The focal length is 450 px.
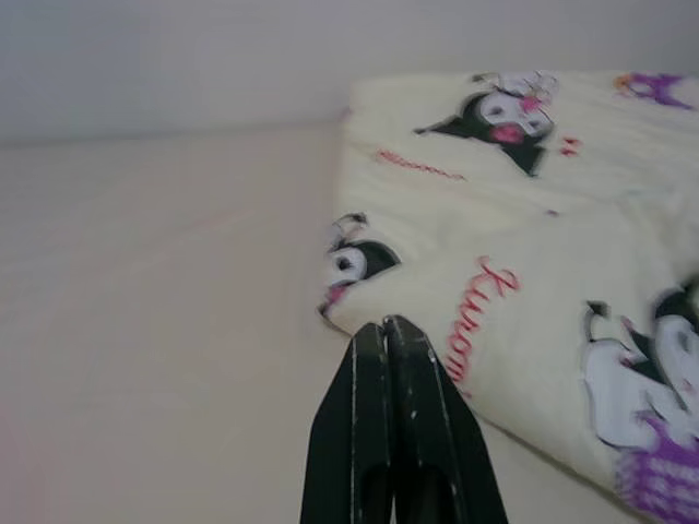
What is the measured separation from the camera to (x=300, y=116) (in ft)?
2.97

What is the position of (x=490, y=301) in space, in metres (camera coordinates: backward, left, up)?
(-0.431, -0.133, -0.039)

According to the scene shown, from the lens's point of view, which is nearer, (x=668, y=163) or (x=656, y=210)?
(x=656, y=210)

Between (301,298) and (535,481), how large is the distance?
1.081 feet

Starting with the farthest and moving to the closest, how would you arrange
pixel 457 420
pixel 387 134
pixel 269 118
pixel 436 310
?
pixel 269 118, pixel 387 134, pixel 436 310, pixel 457 420

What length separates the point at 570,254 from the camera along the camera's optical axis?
1.483 ft

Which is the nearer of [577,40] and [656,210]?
[656,210]

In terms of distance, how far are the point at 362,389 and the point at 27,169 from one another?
1.06 metres

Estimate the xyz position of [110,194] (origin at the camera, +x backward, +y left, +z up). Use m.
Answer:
(-0.807, 0.441, 0.121)

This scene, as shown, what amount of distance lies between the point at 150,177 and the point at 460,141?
56.3 centimetres

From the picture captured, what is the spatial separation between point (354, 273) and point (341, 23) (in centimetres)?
51.7

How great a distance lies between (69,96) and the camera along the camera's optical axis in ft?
2.94

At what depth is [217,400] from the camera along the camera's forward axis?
49.2cm

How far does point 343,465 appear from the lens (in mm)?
69

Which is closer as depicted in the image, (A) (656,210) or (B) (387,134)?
(A) (656,210)

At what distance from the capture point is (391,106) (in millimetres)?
796

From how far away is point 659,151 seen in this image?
632mm

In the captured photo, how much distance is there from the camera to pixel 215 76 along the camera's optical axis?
856 mm

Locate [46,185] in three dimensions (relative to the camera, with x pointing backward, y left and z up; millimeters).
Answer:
(-847, 587, 146)

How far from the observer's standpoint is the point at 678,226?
0.44 m

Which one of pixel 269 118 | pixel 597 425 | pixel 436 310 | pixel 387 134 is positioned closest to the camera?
pixel 597 425

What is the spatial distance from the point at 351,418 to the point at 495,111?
0.76 meters

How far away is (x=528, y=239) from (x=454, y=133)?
31.6 centimetres
